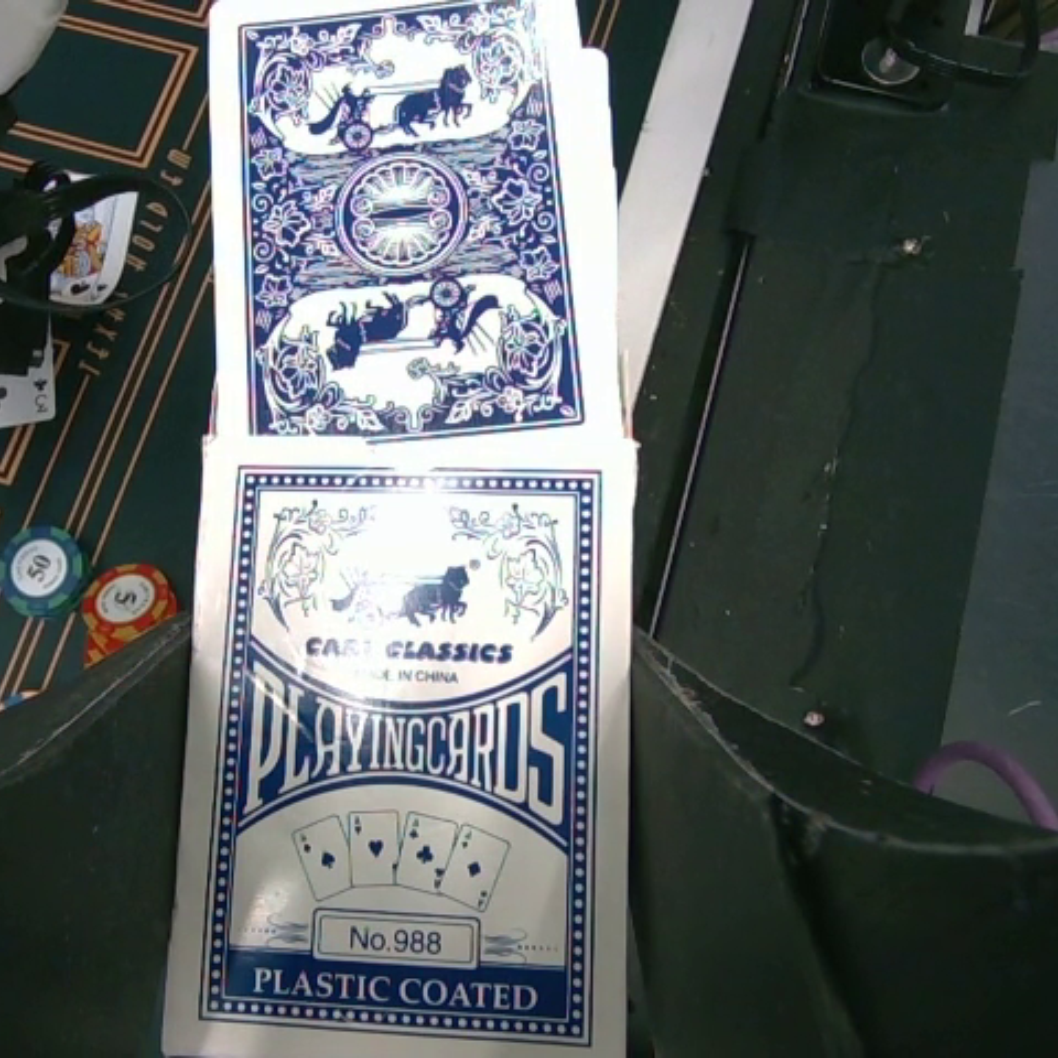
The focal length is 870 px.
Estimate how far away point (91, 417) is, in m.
0.432
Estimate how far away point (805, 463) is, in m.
0.415
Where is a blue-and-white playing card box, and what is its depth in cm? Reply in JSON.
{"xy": [397, 772], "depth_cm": 12.3}
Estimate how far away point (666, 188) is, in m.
0.448
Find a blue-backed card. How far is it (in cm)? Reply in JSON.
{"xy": [397, 221], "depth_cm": 14.3}
